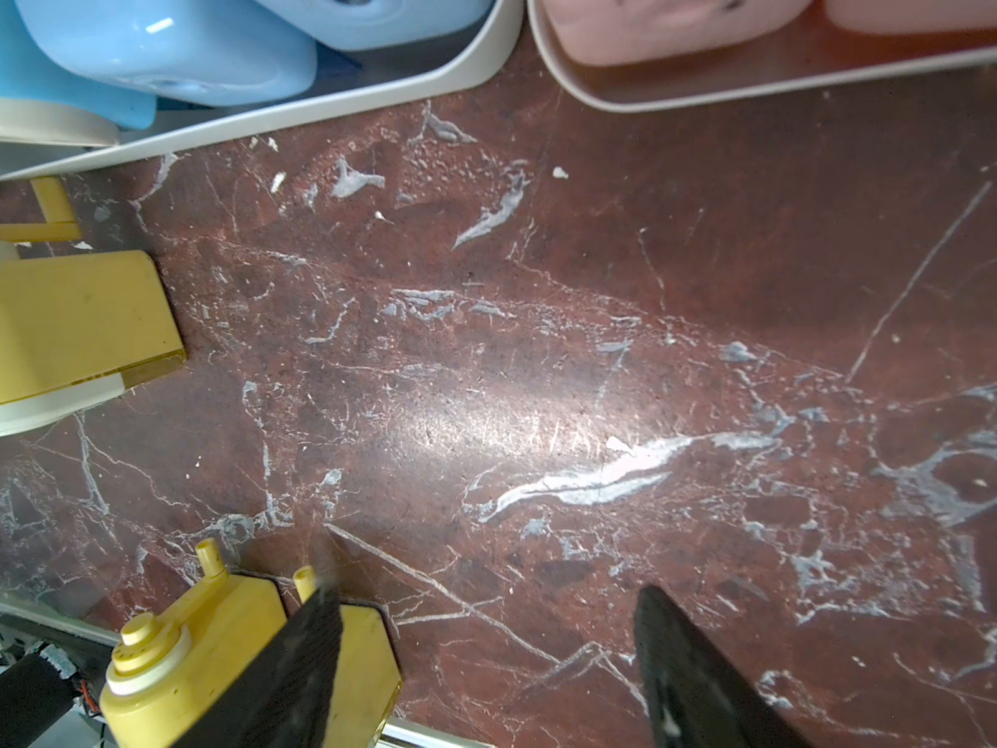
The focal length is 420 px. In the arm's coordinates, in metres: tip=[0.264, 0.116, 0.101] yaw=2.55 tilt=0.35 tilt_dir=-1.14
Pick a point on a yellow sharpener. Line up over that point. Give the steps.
Yellow sharpener: at (27, 341)
Spot straight below the gripper: (551, 432)
Offset right in the image ≈ -0.207 m
Offset up in the image ≈ 0.037 m
Image right, in the arm's axes = (cos(yaw), sin(yaw)) = (cos(2.55), sin(2.55)) = (-0.830, 0.558)
Image up, in the arm's axes = (-sin(yaw), cos(yaw)) = (-0.558, -0.830)
Move = offset right × image right + offset up × image up = -0.207 × (-0.830, 0.558) + 0.037 × (-0.558, -0.830) = (0.151, -0.146) m
New position = tip + move = (0.264, 0.116) + (0.151, -0.146) = (0.415, -0.030) m
Distance to move = √(0.151² + (-0.146)²) = 0.210 m
Lined up before moving (within 0.02 m)? 0.210 ≥ 0.02, so no
